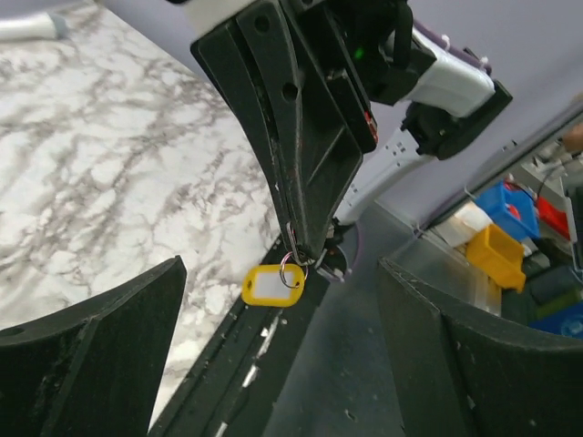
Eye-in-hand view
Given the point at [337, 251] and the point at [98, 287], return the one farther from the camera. Of the point at [337, 251] and the point at [98, 287], the one with the larger depth is the point at [337, 251].
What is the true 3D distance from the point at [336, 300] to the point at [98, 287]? Measured point to point, the point at [336, 300] and the point at [98, 287] are 439 millimeters apart.
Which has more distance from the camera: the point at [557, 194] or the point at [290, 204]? Given the point at [290, 204] and the point at [557, 194], the farther one from the lens is the point at [557, 194].
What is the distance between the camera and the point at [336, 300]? The range from the camera to the point at [336, 300] is 740 millimeters.
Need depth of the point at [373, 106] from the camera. Measured from the camera, the point at [373, 106] is 837 millimeters away.
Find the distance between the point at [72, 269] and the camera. Measured from the camera, the point at [72, 269] is 550 millimeters away.
